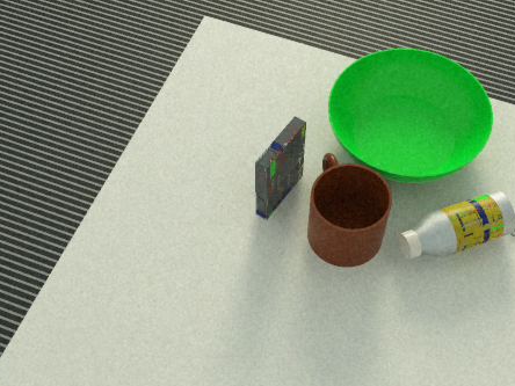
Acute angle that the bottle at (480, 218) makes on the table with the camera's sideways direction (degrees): 21 deg
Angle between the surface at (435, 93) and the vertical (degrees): 48 deg
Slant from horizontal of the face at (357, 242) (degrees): 90 deg
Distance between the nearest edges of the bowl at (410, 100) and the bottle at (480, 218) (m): 0.034 m
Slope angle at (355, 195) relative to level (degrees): 90 deg
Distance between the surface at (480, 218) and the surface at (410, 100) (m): 0.215 m
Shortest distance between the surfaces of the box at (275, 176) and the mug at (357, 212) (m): 0.023 m
